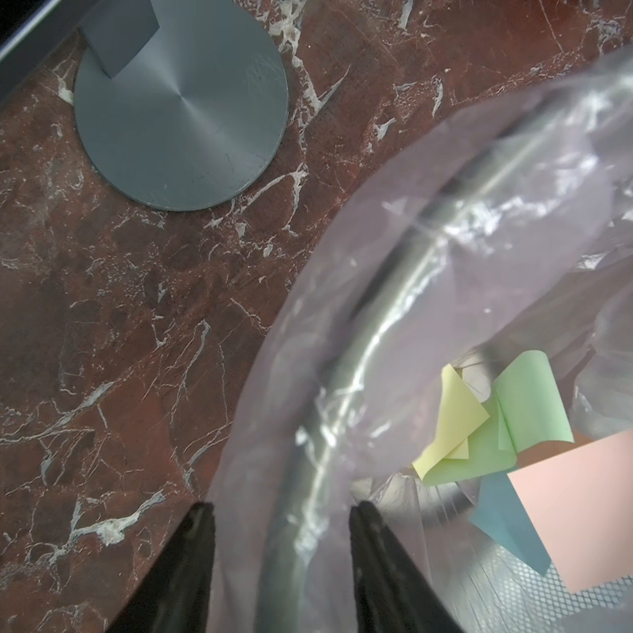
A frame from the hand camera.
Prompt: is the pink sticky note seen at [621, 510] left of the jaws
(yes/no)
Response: no

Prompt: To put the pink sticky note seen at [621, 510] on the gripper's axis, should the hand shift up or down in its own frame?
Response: down

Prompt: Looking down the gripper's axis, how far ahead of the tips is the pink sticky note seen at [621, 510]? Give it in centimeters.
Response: roughly 5.0 cm

